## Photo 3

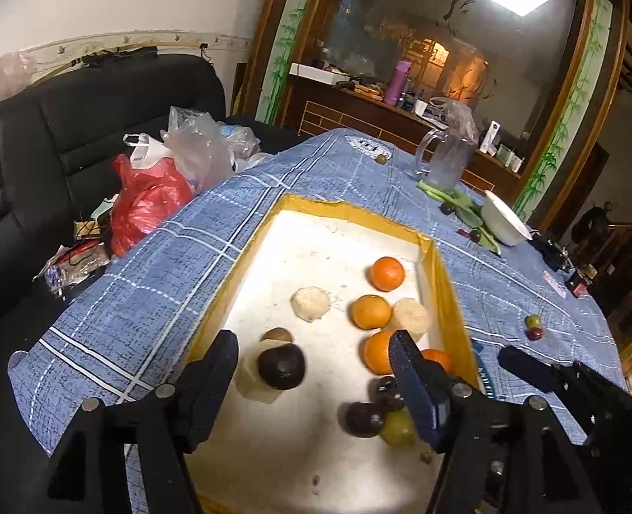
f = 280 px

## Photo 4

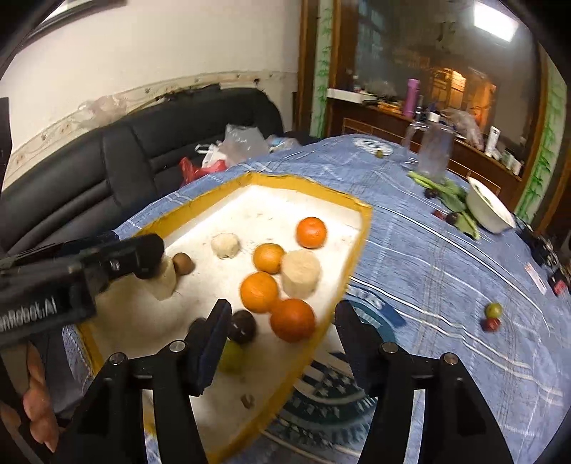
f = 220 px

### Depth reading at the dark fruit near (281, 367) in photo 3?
13.2 cm

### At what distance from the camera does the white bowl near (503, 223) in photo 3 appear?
46.3 cm

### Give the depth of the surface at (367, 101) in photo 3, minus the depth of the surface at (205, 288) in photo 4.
88.9 cm

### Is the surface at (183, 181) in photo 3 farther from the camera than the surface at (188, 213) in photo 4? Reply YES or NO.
YES

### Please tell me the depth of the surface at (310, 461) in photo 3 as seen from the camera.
13.7 cm

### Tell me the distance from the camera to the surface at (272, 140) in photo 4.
99.3 cm

